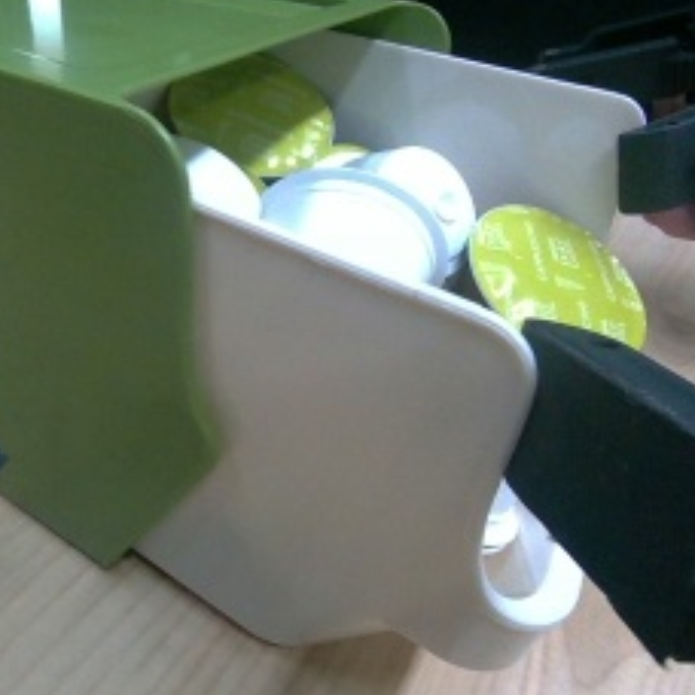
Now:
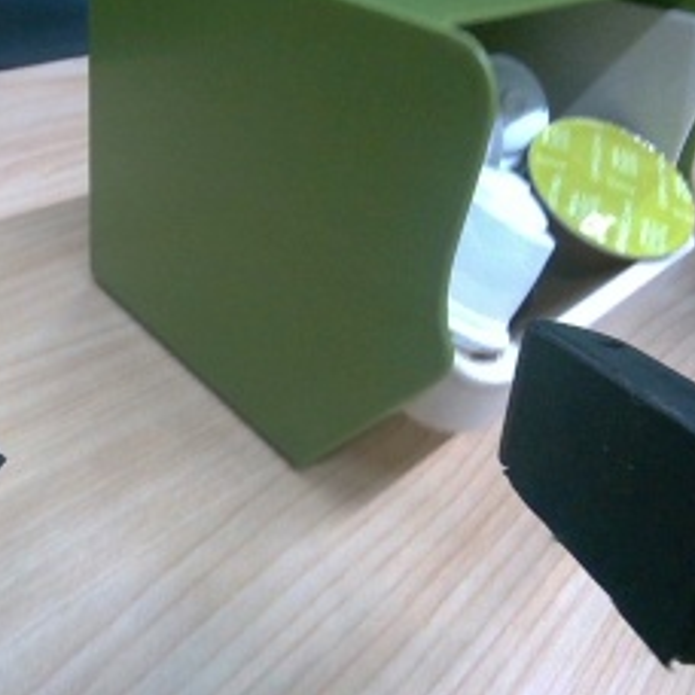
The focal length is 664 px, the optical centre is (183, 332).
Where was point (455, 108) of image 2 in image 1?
[90, 173]
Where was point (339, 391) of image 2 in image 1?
[79, 477]
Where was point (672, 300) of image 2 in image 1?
hidden
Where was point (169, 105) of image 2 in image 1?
out of view
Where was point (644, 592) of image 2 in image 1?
on the gripper
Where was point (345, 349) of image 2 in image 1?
[71, 433]
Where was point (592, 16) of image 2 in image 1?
[312, 45]
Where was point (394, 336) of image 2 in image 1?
[108, 417]
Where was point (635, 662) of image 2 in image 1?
out of view
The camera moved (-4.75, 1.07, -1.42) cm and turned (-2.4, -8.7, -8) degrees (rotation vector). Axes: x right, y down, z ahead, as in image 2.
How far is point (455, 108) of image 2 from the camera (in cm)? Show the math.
In image 1: (90, 173)
Lens distortion: small
Corrected for the turn = (90, 173) rotated by (2.4, 8.7, 8) degrees = (216, 140)
Parallax in x = 216 − 455 = -239 px
Pixels from centre = 216 − 183 = 33 px
Depth = (focal length × move right − pixels from centre × move ahead) ÷ parallax = (664 × (-4.75) − 33 × (-1.42)) ÷ (-239) = (-3154 − (-46.86)) ÷ (-239) = -3107.14 ÷ (-239) = 13.0 cm
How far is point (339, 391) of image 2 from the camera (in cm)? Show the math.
In image 1: (79, 477)
Lens distortion: small
Corrected for the turn = (79, 477) rotated by (2.4, 8.7, 8) degrees = (164, 438)
Parallax in x = 164 − 339 = -175 px
Pixels from centre = 164 − 183 = -19 px
Depth = (focal length × move right − pixels from centre × move ahead) ÷ parallax = (664 × (-4.75) − (-19) × (-1.42)) ÷ (-175) = (-3154 − 26.98) ÷ (-175) = -3180.98 ÷ (-175) = 18.2 cm
